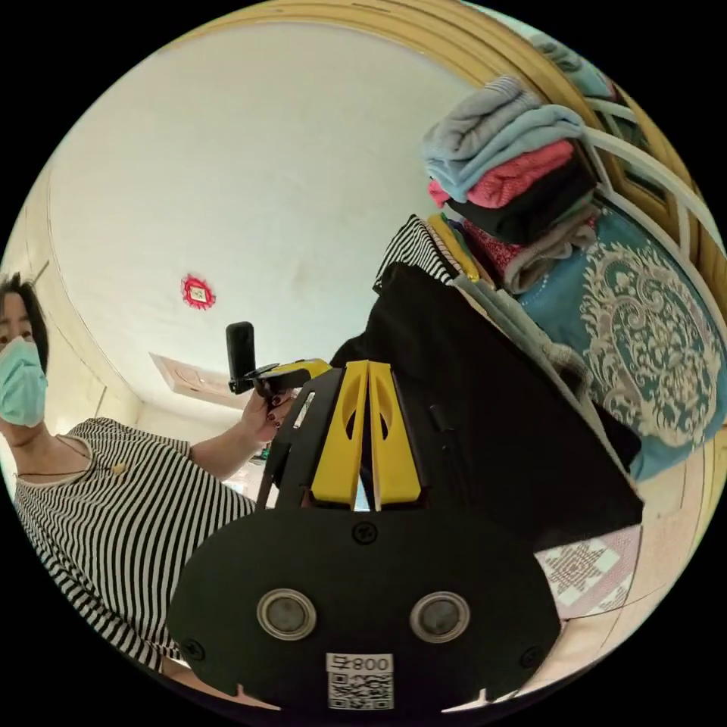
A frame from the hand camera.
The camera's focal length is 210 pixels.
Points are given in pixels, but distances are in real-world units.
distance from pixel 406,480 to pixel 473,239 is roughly 82 centimetres
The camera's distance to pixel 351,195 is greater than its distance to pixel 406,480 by 72 centimetres.
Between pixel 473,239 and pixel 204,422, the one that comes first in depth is pixel 473,239.
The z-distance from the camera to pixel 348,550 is 4 centimetres.
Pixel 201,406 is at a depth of 299 centimetres.
